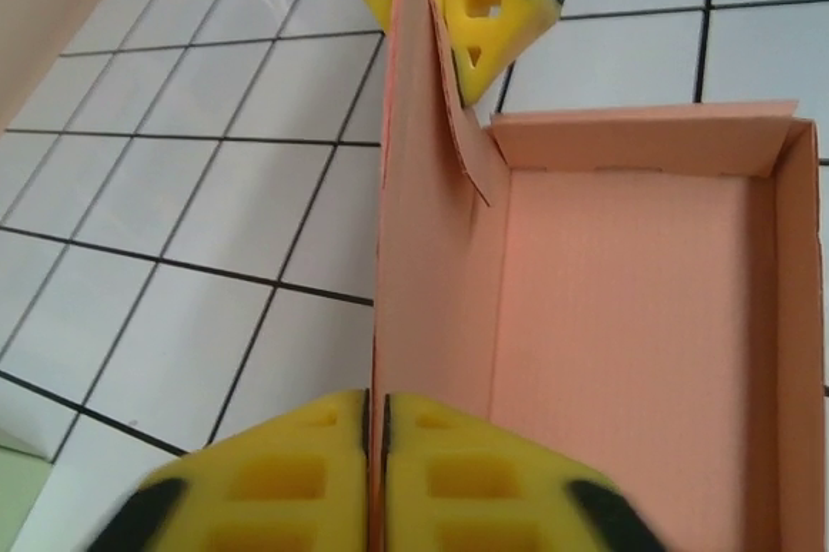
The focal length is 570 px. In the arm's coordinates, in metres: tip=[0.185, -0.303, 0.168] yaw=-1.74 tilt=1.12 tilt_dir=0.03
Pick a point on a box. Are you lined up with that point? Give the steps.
Box: pixel (598, 277)
Where the gripper would land, going straight down: (531, 527)
Gap right in the picture ≈ 0.045 m
Gap up in the picture ≈ 0.082 m
Picture right, in the arm's axes = (cos(yaw), sin(yaw)) = (cos(-1.74), sin(-1.74)) = (-0.168, -0.986)
Picture up, in the arm's axes = (-sin(yaw), cos(yaw)) = (0.986, -0.168)
Move = gap right * picture right + gap up * picture up = 0.045 * (-0.168, -0.986) + 0.082 * (0.986, -0.168) = (0.073, -0.058) m
Target = tip + move = (0.185, -0.303) + (0.073, -0.058) = (0.258, -0.361) m
Distance to move = sqrt(0.073^2 + (-0.058)^2) = 0.093 m
Lined up (within 0.02 m)? 0.093 >= 0.02, so no
